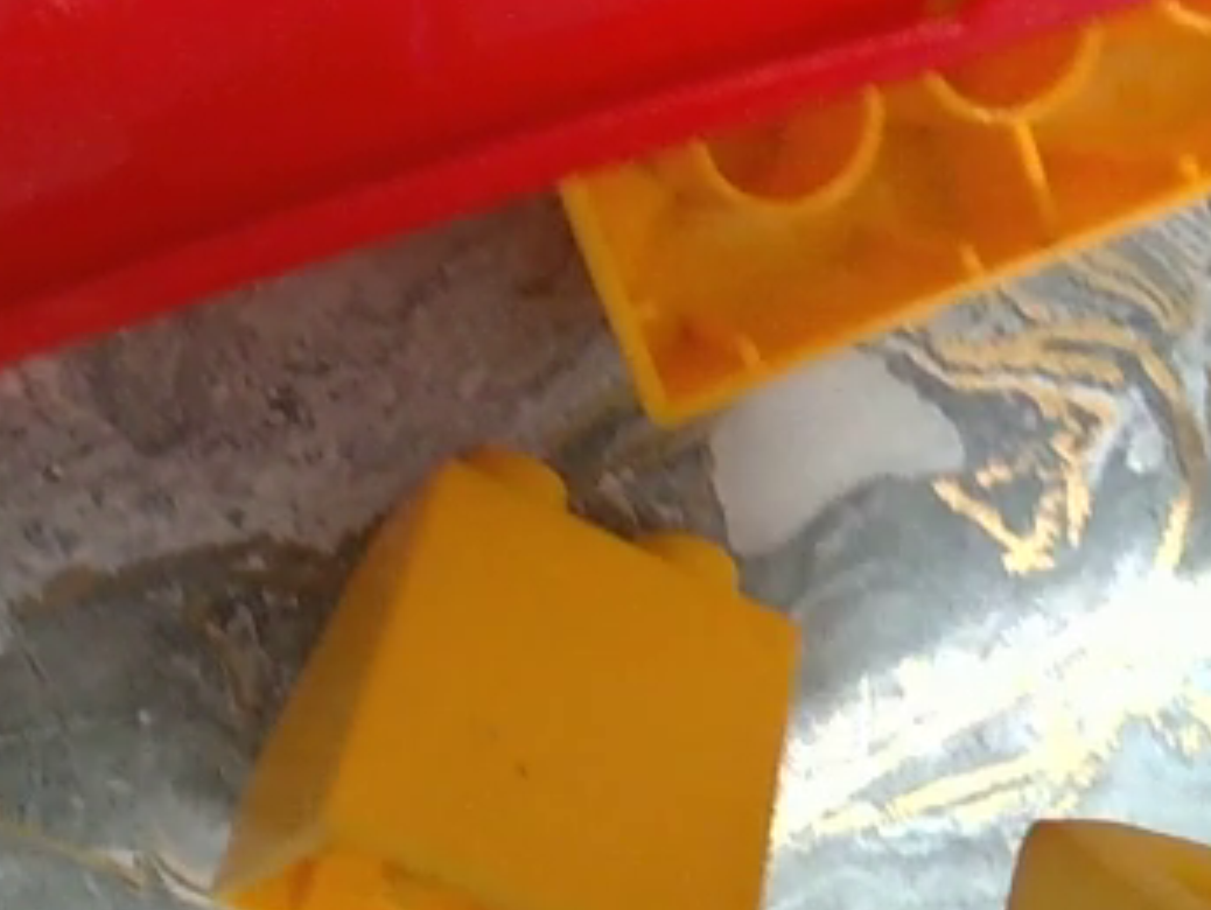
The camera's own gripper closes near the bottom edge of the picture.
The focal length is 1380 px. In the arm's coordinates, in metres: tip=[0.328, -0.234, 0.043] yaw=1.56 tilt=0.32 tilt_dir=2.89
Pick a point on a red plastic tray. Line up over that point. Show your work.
Red plastic tray: at (148, 40)
Going straight down, the gripper lands at: (431, 907)
Offset right in the picture ≈ -0.015 m
Offset up in the picture ≈ 0.055 m
Picture right, in the arm's axes = (cos(yaw), sin(yaw)) = (cos(1.56), sin(1.56)) = (0.011, 1.000)
Picture up, in the arm's axes = (-sin(yaw), cos(yaw)) = (-1.000, 0.011)
Move = offset right · picture right + offset up · picture up = -0.015 · (0.011, 1.000) + 0.055 · (-1.000, 0.011) = (-0.055, -0.014) m
Goal = tip + move = (0.328, -0.234) + (-0.055, -0.014) = (0.273, -0.248) m
Length of the move = √((-0.055)² + (-0.014)²) = 0.057 m
Already lined up (within 0.02 m)? 0.057 ≥ 0.02, so no
